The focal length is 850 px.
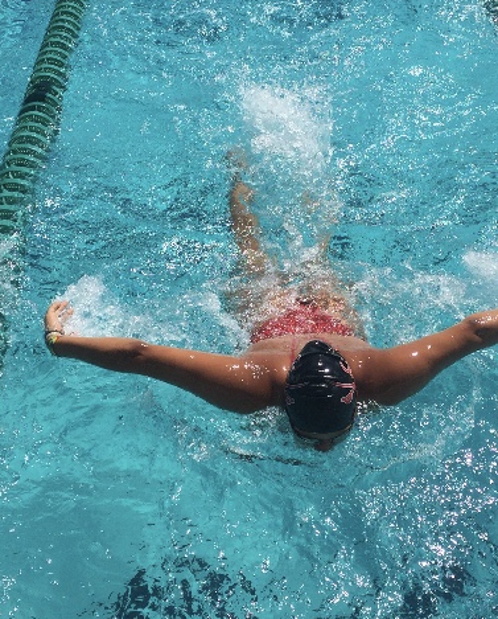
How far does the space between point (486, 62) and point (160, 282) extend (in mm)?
2523

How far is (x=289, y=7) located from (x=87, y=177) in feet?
6.72

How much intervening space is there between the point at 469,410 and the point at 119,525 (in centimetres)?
133

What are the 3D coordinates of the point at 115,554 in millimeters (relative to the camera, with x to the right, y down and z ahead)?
(-437, 805, 2810)

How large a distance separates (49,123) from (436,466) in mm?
2692

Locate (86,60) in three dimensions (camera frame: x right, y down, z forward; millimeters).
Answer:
(-947, -1455, 4970)

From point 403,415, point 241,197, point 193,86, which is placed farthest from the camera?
point 193,86

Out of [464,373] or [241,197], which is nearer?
[464,373]

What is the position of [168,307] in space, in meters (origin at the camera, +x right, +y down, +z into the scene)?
(-0.34, -0.01, 3.60)

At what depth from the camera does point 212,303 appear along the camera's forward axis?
3583 millimetres

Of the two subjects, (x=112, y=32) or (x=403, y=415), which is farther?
(x=112, y=32)

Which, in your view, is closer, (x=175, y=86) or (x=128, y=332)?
(x=128, y=332)

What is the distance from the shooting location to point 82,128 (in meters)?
4.51

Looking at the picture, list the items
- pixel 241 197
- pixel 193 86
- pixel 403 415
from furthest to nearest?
pixel 193 86
pixel 241 197
pixel 403 415

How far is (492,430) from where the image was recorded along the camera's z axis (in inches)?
121

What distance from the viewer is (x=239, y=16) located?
211 inches

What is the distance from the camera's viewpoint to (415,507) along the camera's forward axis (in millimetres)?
2859

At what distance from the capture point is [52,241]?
3.88 metres

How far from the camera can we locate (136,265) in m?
3.82

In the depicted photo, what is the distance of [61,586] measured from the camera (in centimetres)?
275

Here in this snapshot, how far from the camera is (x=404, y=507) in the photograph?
286cm

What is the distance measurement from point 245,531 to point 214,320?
95cm

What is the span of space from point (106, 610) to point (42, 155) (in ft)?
7.85
